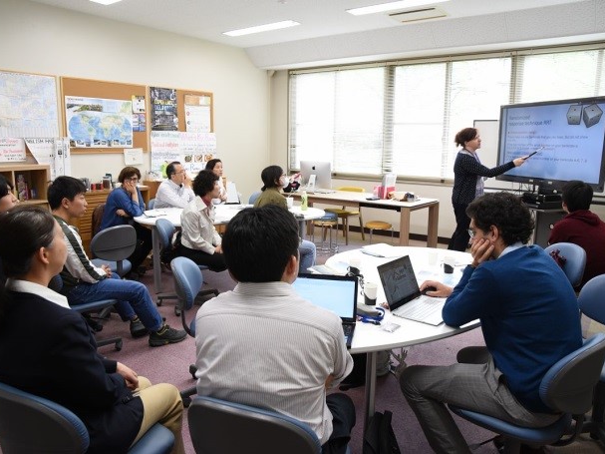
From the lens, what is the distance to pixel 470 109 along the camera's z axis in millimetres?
6309

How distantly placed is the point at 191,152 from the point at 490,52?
173 inches

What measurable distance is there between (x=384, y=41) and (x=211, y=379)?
6.05m

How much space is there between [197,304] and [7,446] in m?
2.83

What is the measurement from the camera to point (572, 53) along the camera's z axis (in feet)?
18.1

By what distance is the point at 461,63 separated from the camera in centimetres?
630

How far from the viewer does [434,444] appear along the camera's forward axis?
1.87 meters

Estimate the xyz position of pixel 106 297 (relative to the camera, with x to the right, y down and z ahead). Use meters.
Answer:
(-1.27, 0.46, 2.94)

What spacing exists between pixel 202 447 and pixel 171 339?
224 cm

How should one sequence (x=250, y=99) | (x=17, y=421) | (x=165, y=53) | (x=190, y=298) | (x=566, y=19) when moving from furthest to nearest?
(x=250, y=99) > (x=165, y=53) > (x=566, y=19) > (x=190, y=298) > (x=17, y=421)

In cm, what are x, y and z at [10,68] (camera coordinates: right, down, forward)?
(-313, -170, 488)

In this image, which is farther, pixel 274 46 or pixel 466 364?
pixel 274 46

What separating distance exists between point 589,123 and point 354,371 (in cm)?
385

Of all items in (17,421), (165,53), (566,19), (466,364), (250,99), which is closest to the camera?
(17,421)

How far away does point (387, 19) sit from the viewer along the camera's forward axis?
5758 millimetres

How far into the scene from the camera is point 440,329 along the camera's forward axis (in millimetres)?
1916

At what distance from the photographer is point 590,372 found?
5.26ft

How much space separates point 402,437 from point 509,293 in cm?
107

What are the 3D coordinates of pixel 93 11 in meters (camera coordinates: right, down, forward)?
(-2.48, -2.55, 5.39)

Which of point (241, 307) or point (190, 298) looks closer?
point (241, 307)

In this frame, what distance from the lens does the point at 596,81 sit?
5394 millimetres

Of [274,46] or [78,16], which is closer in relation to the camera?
[78,16]

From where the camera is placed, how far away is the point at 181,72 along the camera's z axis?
6.67 metres
